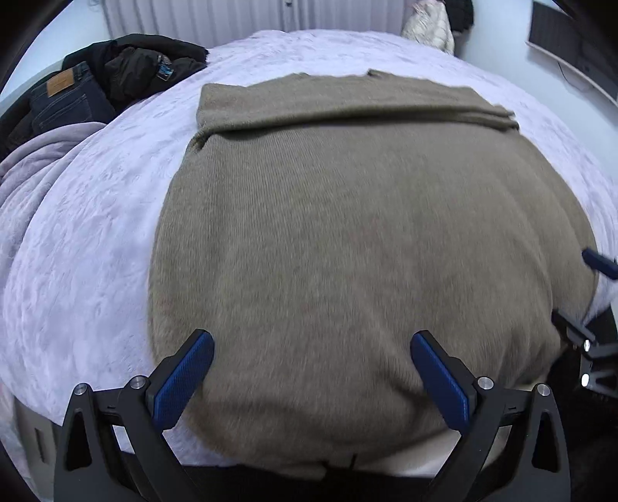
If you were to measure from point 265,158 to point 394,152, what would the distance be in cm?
9.6

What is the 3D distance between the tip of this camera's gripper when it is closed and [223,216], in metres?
0.081

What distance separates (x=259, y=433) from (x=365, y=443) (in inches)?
1.75

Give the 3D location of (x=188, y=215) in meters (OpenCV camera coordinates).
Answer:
(-0.074, -0.029, 0.129)

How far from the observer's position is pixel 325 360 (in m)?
0.092

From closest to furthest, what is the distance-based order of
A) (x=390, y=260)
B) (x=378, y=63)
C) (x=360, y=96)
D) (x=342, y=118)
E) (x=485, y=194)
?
1. (x=390, y=260)
2. (x=485, y=194)
3. (x=342, y=118)
4. (x=360, y=96)
5. (x=378, y=63)

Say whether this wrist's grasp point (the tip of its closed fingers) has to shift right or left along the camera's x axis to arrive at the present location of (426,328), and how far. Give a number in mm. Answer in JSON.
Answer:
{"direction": "right", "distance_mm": 54}

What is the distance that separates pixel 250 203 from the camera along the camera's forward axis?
13.7cm

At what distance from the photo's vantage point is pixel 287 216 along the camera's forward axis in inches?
5.11

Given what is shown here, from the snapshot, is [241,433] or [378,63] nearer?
[241,433]

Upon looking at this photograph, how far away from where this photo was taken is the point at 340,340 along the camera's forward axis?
9.6cm

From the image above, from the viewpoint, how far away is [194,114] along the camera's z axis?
0.852 ft

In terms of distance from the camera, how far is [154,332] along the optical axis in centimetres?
9.6

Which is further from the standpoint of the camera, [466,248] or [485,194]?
[485,194]

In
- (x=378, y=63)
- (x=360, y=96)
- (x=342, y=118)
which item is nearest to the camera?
(x=342, y=118)

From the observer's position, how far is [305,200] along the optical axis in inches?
5.34

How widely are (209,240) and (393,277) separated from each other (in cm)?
9.7

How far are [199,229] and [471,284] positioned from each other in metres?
0.153

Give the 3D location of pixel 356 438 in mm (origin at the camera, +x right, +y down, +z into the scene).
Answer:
(19, 72, 78)

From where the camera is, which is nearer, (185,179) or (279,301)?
(279,301)

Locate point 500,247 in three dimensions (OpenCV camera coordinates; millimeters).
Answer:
(118, -10, 115)

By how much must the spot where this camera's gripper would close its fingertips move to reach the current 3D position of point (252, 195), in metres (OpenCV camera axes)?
(-0.035, -0.077, 0.009)

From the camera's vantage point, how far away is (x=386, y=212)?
12.8cm

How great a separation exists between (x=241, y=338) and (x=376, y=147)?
16.0 cm

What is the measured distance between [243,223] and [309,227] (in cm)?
3.7

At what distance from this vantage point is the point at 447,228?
0.121 meters

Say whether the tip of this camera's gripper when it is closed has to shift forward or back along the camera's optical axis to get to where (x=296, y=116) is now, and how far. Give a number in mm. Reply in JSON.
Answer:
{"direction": "forward", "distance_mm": 49}
